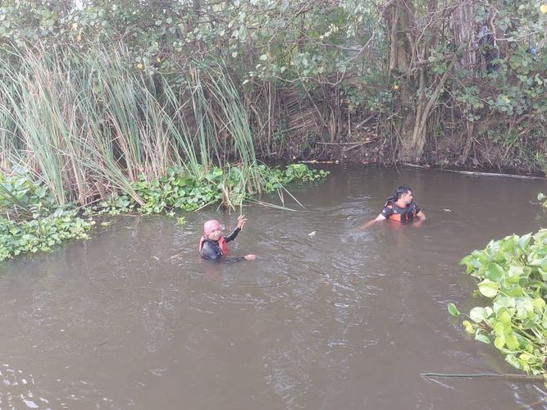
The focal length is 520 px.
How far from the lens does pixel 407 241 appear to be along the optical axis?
19.8 feet

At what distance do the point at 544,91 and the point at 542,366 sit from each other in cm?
673

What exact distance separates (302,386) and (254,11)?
4.97 meters

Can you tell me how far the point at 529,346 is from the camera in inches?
134

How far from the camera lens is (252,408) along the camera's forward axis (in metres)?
3.15

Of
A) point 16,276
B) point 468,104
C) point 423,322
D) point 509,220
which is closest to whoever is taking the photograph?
point 423,322

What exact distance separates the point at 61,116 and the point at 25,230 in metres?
1.68

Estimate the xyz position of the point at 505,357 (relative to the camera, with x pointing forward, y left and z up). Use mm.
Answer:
(3502, -1592, -1044)

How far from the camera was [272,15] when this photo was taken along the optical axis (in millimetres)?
6944

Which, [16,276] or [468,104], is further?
[468,104]

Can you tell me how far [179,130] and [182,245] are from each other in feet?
9.94

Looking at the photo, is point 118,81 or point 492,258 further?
point 118,81

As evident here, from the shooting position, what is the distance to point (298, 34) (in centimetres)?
828

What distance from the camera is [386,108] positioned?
9868 mm

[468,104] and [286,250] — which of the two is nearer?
[286,250]

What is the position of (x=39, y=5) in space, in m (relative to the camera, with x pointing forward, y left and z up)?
(7.51, 3.36, 2.87)

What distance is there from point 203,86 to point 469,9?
4.58 metres

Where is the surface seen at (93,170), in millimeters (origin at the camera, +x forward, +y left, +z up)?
(7279, 2506, 475)

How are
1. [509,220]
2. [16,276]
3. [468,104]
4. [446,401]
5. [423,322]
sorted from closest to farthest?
[446,401] → [423,322] → [16,276] → [509,220] → [468,104]

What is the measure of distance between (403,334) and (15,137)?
6.40m

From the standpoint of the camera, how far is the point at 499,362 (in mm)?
3492

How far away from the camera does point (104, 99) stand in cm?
735

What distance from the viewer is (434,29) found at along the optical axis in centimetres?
851
